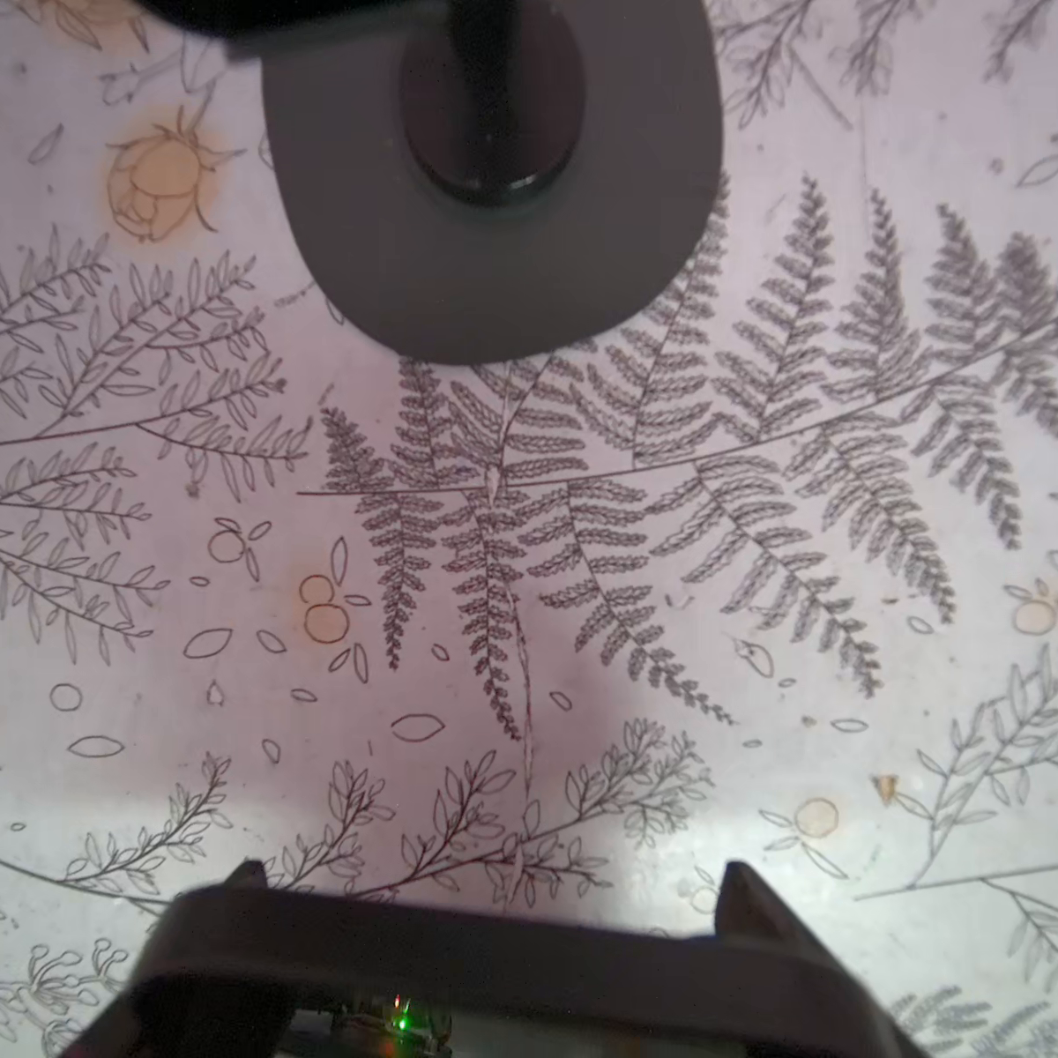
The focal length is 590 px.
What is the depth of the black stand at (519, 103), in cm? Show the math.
Real span ≈ 3.2 cm
Endpoints: (401, 103), (584, 103)
Span in the image = 584 - 401 = 183 px
Depth = focal length * real span / span in the image = 590 * 3.2 / 183 = 10.3 cm
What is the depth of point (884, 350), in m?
0.113
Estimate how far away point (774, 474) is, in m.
0.115
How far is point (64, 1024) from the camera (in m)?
0.130
